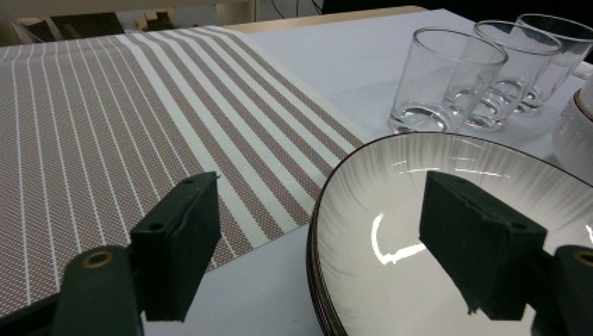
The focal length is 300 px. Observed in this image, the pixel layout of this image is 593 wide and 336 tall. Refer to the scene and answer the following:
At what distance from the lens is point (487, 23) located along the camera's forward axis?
295mm

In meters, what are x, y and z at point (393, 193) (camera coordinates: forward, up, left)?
(0.203, -0.017, -0.066)

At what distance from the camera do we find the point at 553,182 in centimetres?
18.6

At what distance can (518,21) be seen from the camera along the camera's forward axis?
1.026 feet

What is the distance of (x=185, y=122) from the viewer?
0.28m

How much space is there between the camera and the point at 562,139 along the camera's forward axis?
0.783ft

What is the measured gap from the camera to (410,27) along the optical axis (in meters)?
0.52

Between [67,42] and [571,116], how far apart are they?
0.58 m

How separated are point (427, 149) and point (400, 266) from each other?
0.281 ft

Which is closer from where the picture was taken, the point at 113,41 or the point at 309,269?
the point at 309,269

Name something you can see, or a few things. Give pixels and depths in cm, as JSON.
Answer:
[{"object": "plate", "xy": [393, 212], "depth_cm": 19.8}]

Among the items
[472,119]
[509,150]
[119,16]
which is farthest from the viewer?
[119,16]

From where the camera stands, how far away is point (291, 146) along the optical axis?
263 mm

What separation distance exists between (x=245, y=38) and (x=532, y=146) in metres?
0.36

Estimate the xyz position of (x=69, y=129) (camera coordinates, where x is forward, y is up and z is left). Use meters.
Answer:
(0.255, 0.033, 0.192)

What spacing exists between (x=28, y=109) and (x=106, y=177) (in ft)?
0.42

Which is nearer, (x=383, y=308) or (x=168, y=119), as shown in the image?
(x=383, y=308)

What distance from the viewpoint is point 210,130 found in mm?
269
